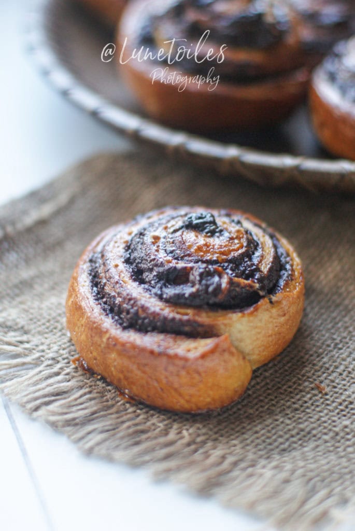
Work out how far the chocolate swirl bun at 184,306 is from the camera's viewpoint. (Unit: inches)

12.4 in

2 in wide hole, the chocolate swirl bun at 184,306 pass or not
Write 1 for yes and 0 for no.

0

